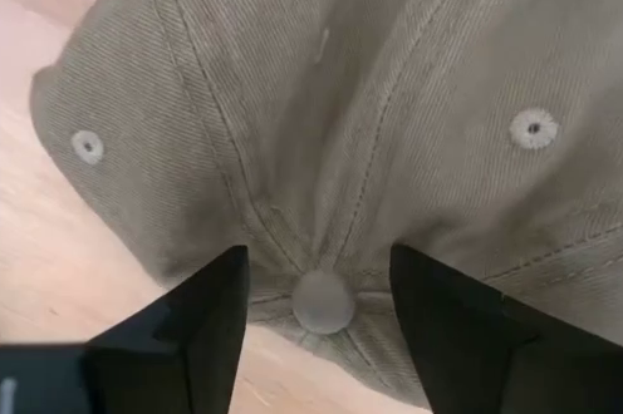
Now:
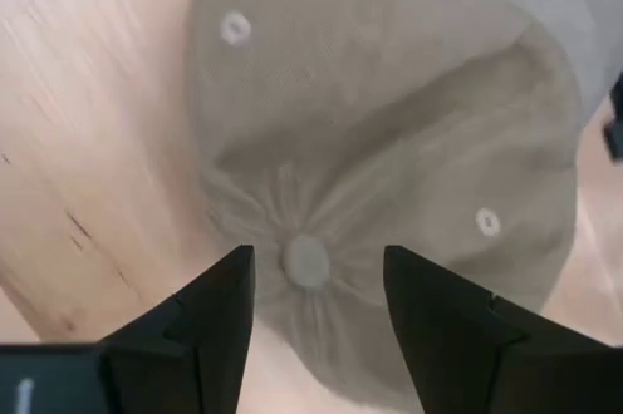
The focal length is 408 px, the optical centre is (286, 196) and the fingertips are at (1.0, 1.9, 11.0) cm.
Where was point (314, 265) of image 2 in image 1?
[331, 305]
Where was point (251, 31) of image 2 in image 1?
[102, 140]
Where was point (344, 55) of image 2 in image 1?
[189, 101]
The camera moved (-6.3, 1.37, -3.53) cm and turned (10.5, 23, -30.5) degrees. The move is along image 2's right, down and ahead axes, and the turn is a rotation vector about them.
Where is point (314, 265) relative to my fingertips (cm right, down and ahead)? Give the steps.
Same point in image 1: (331, 305)
Lens distortion: small
Without the rotation = (331, 305) rotated by (-10.5, -23, 30.5) degrees = (74, 361)
Disparity in x = 74 − 314 = -240 px
Pixels from centre = 74 − 286 = -212 px
Depth = (focal length × move right − pixels from centre × move ahead) ÷ disparity = (408 × (-6.3) − (-212) × (-3.53)) ÷ (-240) = (-2570.4 − 748.36) ÷ (-240) = -3318.76 ÷ (-240) = 13.8 cm
Right of the camera = (x − centre x) × depth ÷ focal length = (314 − 286) × 13.8 ÷ 408 = 0.9 cm
Down from the camera = (y − centre y) × depth ÷ focal length = (265 − 196) × 13.8 ÷ 408 = 2.3 cm
Offset = (right, down, depth) − fingertips = (0.9, 2.3, 13.8) − (1.0, 1.9, 11.0) = (-0.1, 0.4, 2.8) cm
Would closing now pinch that exact spot? no
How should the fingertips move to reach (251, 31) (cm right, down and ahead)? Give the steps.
Same point in image 1: (102, 140)
Lens distortion: small
Without the rotation = (102, 140) rotated by (-10.5, -23, 30.5) degrees = (-77, 49)
Disparity in x = -77 − 251 = -328 px
Pixels from centre = -77 − 286 = -363 px
Depth = (focal length × move right − pixels from centre × move ahead) ÷ disparity = (408 × (-6.3) − (-363) × (-3.53)) ÷ (-328) = (-2570.4 − 1281.39) ÷ (-328) = -3851.79 ÷ (-328) = 11.7 cm
Right of the camera = (x − centre x) × depth ÷ focal length = (251 − 286) × 11.7 ÷ 408 = -1.0 cm
Down from the camera = (y − centre y) × depth ÷ focal length = (31 − 196) × 11.7 ÷ 408 = -4.7 cm
Offset = (right, down, depth) − fingertips = (-1.0, -4.7, 11.7) − (1.0, 1.9, 11.0) = (-2.0, -6.6, 0.7) cm
Would closing now pinch that exact spot? no
